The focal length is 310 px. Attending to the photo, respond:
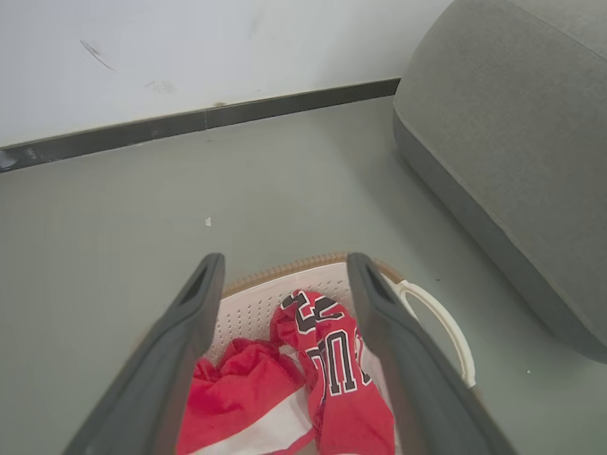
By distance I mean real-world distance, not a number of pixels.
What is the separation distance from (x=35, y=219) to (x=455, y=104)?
2.226 feet

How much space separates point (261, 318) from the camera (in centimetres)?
37.4

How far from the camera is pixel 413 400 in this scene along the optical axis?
6.2 cm

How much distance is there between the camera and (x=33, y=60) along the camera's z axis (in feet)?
1.353

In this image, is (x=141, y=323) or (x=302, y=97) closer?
(x=141, y=323)

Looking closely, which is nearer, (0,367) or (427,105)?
(0,367)

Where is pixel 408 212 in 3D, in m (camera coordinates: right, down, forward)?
(0.197, -0.028, 0.592)

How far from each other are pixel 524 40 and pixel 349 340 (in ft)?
1.344

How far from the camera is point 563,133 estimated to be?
351 mm

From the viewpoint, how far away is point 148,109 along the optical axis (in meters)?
0.560

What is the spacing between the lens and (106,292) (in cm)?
42.5

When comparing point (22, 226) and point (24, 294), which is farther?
point (22, 226)

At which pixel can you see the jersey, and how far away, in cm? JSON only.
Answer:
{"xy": [337, 367], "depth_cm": 30.0}

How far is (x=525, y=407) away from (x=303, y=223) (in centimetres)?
41.3

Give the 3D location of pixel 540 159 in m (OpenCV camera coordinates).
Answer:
(0.288, -0.083, 0.378)

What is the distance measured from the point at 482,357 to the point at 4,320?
0.662m

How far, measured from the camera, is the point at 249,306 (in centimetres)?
33.5

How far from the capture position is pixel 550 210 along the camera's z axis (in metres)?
0.383
